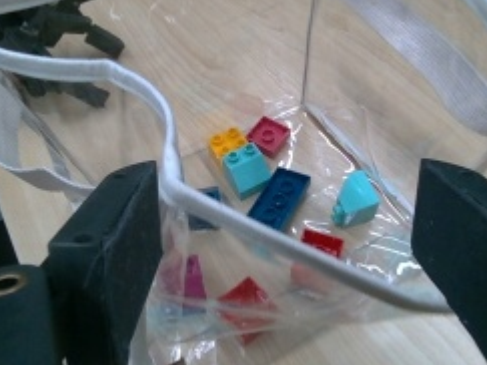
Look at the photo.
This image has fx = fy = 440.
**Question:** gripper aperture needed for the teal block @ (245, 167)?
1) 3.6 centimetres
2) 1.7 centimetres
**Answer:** 1) 3.6 centimetres

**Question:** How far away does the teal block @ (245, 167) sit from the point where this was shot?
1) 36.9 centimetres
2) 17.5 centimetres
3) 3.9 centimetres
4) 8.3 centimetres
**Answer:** 1) 36.9 centimetres

